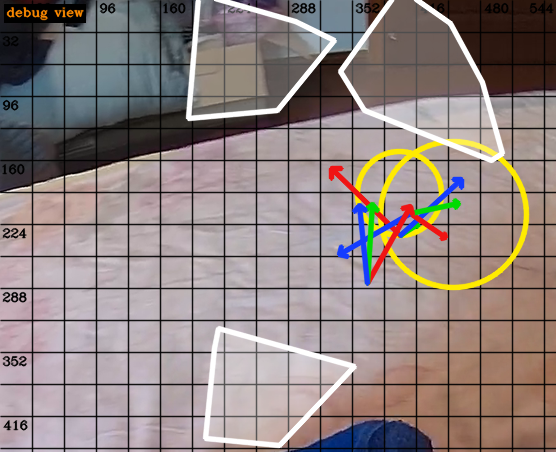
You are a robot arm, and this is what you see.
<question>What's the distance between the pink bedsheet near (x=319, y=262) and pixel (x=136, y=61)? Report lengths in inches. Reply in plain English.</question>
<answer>They're about 57.0 in apart.</answer>
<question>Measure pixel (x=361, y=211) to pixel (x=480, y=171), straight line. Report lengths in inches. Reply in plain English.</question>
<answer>I get 4.2 in.</answer>
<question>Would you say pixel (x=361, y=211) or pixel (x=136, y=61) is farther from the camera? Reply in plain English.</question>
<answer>Pixel (x=136, y=61), I'd say.</answer>
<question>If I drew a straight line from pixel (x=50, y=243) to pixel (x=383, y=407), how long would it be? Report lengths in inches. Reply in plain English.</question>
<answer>That's roughly 12.3 in.</answer>
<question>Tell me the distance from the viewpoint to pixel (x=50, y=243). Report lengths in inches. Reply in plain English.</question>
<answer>18.9 in.</answer>
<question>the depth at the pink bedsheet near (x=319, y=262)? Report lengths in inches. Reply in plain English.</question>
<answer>Estimated at 15.9 in.</answer>
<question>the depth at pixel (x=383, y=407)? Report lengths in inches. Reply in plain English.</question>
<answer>Its depth is about 11.7 in.</answer>
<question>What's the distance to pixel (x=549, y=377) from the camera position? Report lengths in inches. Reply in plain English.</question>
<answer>Approximately 11.6 in.</answer>
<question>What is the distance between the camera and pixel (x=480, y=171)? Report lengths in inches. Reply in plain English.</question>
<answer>It's 18.5 in away.</answer>
